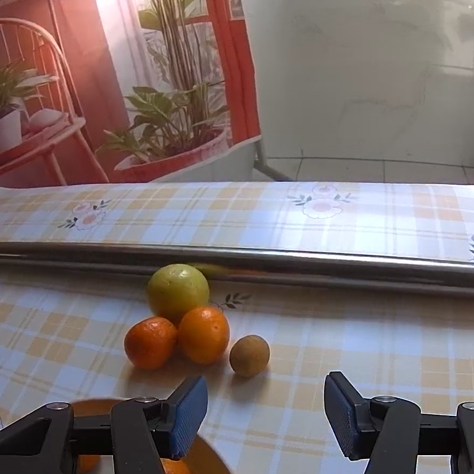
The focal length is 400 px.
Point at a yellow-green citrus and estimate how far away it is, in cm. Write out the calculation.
Pixel: (178, 290)
Edge pixels: (150, 308), (203, 274)
Size in the image = √((203 - 150)² + (308 - 274)²) = 63 px
Physical size ≈ 4.6 cm
Depth = focal length × physical size / size in the image = 400 × 4.6 / 63 = 29.2 cm
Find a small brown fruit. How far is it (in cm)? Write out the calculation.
Pixel: (248, 355)
Edge pixels: (231, 367), (268, 344)
Size in the image = √((268 - 231)² + (367 - 344)²) = 44 px
Physical size ≈ 2.8 cm
Depth = focal length × physical size / size in the image = 400 × 2.8 / 44 = 25.5 cm
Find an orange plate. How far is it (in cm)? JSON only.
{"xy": [213, 462], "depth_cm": 19.8}
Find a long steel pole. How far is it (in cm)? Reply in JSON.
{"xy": [339, 269], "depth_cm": 28.8}
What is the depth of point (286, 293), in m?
0.310
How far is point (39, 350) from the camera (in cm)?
30.0
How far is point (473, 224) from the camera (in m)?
0.340
